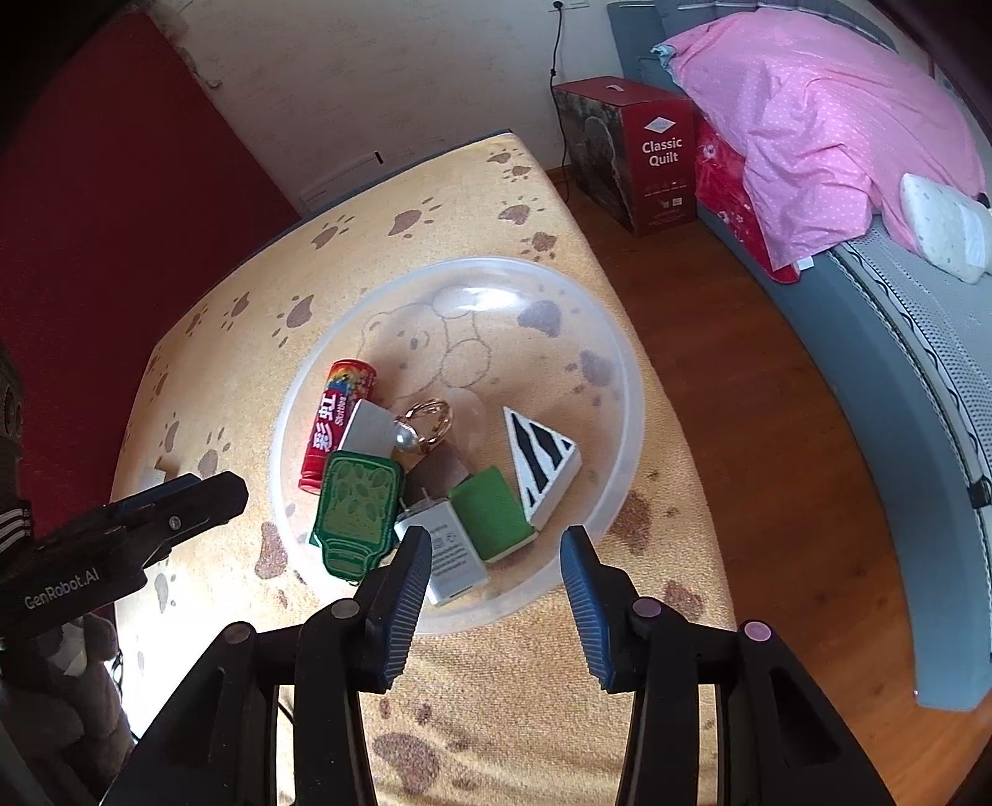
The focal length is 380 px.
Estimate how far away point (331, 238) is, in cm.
38.8
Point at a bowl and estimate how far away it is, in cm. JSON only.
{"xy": [480, 334], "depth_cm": 25.0}
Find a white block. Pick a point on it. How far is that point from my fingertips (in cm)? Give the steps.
Where the fingertips would meet: pixel (501, 542), depth ≈ 12.9 cm
White block: pixel (545, 457), depth ≈ 17.1 cm
Ahead = object depth - fingertip depth = 17.1 - 12.9 = 4.2 cm
Right of the fingertips ≈ 2.0 cm
Down from the fingertips ≈ -2.7 cm
Distance = sqrt(ahead^2 + right^2 + down^2) = sqrt(4.2^2 + 2.0^2 + (-2.7)^2) = 5.4 cm
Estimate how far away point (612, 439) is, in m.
0.20
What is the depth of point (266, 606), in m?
0.22
